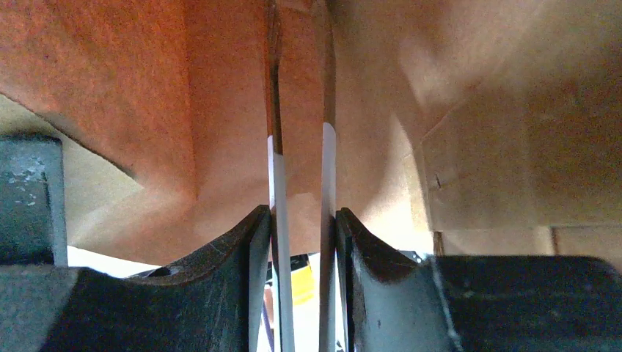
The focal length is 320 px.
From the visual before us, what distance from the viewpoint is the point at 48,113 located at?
0.093 m

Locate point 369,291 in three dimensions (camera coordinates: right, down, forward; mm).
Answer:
(10, 23, 61)

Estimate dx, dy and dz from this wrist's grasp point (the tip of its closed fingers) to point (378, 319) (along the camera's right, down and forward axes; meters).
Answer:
(0.017, 0.007, -0.093)

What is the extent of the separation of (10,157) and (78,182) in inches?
1.27

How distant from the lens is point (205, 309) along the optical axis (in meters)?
0.063

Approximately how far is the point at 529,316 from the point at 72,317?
4.7 centimetres

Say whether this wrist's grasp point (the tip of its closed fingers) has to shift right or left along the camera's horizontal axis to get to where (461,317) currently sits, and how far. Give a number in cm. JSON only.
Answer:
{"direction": "right", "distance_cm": 2.0}

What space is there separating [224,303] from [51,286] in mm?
47

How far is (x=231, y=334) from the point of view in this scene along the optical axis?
0.264 feet

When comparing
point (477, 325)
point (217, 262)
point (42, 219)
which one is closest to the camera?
point (477, 325)

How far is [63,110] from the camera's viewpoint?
9.9 cm

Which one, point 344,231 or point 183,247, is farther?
point 183,247

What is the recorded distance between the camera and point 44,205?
10.0 centimetres

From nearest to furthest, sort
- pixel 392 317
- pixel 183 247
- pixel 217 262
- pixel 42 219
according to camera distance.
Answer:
pixel 392 317 → pixel 217 262 → pixel 42 219 → pixel 183 247

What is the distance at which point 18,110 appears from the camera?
0.280ft

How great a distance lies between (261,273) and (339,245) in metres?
0.034

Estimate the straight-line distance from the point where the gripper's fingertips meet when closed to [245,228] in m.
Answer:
0.043

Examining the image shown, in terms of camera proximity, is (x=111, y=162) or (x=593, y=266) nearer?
(x=593, y=266)

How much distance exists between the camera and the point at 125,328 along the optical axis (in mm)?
43

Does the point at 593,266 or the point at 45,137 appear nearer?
the point at 593,266

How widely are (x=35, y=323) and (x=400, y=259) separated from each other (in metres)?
0.072

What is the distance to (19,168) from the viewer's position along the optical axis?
8.9 cm

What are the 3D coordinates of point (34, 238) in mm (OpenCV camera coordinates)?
(-97, 22, 107)

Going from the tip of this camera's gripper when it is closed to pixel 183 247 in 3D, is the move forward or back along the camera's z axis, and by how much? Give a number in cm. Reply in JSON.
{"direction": "forward", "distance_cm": 4.8}

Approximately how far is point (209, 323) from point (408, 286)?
4.4cm

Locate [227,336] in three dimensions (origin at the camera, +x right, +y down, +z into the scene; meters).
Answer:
(-0.022, 0.039, 0.077)

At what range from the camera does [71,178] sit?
0.113m
